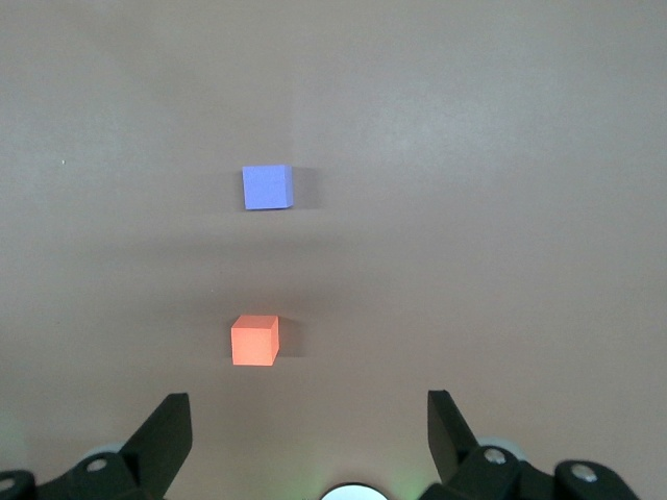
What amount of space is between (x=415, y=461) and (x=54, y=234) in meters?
0.73

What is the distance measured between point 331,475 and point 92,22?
837 mm

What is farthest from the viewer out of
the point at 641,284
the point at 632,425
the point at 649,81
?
the point at 632,425

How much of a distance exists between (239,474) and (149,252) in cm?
43.4

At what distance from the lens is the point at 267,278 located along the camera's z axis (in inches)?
25.89

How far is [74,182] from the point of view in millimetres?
646

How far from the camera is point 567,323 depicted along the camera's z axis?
641 millimetres

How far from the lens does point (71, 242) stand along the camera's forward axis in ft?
2.19

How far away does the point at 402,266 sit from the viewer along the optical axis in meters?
0.64

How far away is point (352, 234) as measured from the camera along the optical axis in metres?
0.64

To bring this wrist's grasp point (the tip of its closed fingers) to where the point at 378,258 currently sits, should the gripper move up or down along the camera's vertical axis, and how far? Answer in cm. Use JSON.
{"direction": "up", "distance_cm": 4.8}

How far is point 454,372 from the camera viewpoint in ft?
2.19

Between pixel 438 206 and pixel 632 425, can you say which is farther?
pixel 632 425

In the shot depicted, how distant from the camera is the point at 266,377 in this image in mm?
693

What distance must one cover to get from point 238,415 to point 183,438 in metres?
0.62

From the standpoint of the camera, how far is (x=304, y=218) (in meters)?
0.63

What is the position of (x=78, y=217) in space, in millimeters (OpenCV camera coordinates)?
(-423, -57, 657)

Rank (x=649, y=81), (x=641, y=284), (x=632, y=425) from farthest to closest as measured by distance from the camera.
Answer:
(x=632, y=425)
(x=641, y=284)
(x=649, y=81)

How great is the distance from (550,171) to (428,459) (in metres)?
0.52

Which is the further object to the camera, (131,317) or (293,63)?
(131,317)

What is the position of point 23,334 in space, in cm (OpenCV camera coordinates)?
(-55.3, 14.7, 70.6)

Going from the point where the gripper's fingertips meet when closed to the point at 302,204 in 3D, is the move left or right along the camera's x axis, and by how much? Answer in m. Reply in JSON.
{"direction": "left", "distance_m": 0.041}

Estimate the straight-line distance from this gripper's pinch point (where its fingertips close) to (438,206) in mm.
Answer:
501

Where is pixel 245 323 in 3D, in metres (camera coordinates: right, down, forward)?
(-0.143, 0.113, 0.636)

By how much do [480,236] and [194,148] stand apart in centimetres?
46.5

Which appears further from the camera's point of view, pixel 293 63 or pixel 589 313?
pixel 589 313

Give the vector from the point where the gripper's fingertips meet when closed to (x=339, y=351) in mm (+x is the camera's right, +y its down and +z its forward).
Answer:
(16, 107, 511)
